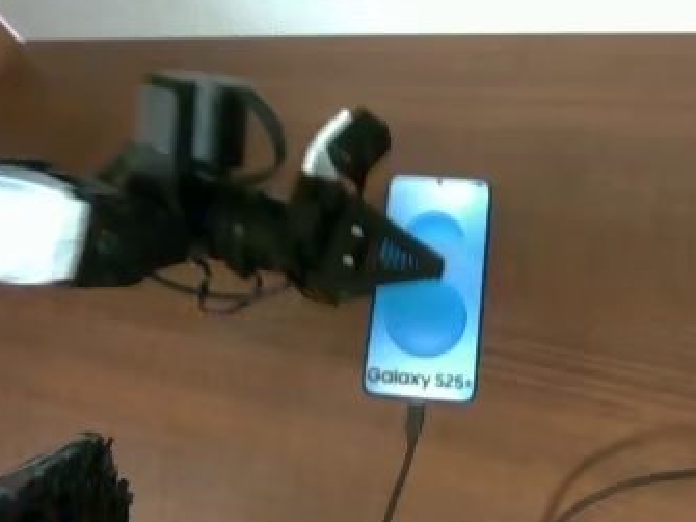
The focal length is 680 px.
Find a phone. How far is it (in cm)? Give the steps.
Pixel: (424, 329)
Endpoints: (418, 400), (437, 178)
Apparent size = sqrt((437 - 418)^2 + (400 - 178)^2) = 223 px
Actual size ≈ 15.9 cm
Depth = focal length * actual size / apparent size = 680 * 15.9 / 223 = 48.5 cm
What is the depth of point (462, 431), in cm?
50.5
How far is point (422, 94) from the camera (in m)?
0.751
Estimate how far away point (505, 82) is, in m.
0.730
